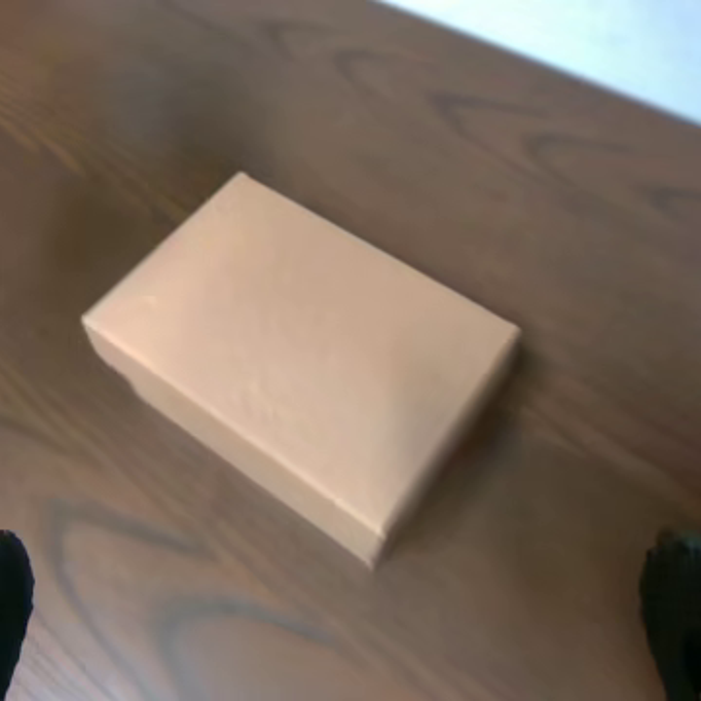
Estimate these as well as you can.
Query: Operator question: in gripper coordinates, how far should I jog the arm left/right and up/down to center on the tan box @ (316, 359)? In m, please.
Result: In gripper coordinates, pointing the fingers straight at the tan box @ (316, 359) calls for a shift of 0.008 meters left and 0.071 meters down.
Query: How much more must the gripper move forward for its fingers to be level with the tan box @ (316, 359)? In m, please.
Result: To be level with the tan box, the gripper must still advance 0.225 meters.
